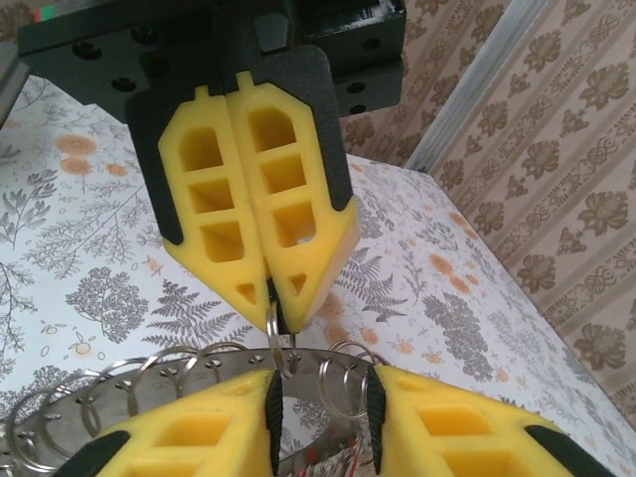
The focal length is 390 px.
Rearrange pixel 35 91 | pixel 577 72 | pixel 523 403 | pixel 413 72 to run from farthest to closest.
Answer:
pixel 413 72 → pixel 577 72 → pixel 35 91 → pixel 523 403

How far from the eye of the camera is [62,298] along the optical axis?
29.7cm

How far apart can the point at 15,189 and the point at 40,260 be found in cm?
9.2

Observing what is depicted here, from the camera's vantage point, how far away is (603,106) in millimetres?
586

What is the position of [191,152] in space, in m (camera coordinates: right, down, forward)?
(-0.034, -0.022, 0.101)

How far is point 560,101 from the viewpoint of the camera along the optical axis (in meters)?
0.64

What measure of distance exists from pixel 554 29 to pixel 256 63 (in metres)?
0.78

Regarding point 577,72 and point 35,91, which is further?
point 577,72

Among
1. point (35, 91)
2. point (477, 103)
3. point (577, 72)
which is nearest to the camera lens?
point (35, 91)

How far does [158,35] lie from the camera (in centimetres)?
9.8

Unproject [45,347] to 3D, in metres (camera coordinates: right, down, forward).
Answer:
(-0.192, 0.076, 0.267)

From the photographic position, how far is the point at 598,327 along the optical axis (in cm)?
55.8

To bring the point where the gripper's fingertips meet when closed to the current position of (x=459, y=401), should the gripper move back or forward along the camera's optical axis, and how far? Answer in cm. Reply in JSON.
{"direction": "back", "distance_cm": 2.2}

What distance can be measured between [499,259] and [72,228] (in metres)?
0.67

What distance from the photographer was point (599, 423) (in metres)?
0.46

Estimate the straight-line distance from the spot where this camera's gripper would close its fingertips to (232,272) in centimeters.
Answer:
3.7

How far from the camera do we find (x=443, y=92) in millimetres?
795

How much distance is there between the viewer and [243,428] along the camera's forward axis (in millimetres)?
65

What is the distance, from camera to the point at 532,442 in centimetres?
5.9

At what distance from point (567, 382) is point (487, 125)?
1.617 ft

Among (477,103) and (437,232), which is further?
(477,103)

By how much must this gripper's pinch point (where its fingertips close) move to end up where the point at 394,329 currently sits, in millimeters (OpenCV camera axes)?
(80, 65, 337)

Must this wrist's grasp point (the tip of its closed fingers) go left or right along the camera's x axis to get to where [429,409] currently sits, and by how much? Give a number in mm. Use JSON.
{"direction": "right", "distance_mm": 19}

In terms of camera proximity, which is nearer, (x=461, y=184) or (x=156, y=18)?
(x=156, y=18)

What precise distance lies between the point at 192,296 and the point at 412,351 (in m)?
0.24

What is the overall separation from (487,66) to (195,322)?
730mm

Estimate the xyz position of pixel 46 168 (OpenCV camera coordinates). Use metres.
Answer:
(-0.278, -0.070, 0.388)
